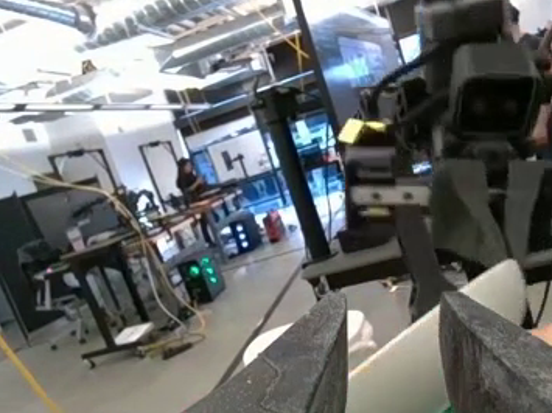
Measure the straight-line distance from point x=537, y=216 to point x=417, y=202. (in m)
0.07
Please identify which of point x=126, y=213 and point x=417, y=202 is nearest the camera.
point x=417, y=202
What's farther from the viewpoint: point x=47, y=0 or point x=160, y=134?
point x=160, y=134
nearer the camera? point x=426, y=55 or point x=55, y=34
point x=426, y=55
